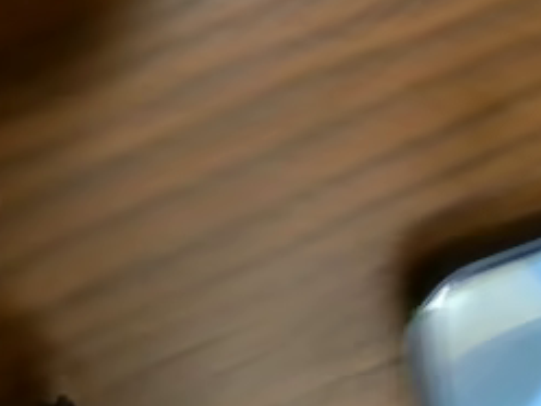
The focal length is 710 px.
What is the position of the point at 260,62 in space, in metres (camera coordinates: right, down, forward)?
(-0.001, -0.019, 0.100)

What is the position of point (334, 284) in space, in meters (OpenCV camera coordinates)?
(0.011, 0.013, 0.117)

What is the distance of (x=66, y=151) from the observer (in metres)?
0.099

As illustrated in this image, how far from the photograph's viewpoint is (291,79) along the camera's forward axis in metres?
0.102

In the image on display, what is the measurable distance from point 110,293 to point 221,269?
1.6 cm

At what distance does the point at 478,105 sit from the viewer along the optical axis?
0.356ft

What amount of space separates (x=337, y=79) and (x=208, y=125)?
0.019 metres

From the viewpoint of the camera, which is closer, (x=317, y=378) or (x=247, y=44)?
(x=247, y=44)

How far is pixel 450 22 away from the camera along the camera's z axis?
0.336 feet

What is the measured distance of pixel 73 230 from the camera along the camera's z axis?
4.08 inches

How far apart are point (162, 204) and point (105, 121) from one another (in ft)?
0.046

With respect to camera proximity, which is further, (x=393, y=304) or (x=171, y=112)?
(x=393, y=304)

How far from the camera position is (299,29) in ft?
0.326

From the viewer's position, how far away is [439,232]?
11.7 centimetres

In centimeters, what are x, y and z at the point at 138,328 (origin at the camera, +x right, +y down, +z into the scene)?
(-1.9, 1.9, 11.2)

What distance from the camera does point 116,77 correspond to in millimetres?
97

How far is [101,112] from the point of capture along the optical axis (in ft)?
0.321

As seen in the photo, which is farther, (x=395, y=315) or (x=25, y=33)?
(x=395, y=315)

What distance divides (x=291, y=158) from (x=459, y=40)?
31 millimetres

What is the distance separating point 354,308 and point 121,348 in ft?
0.120
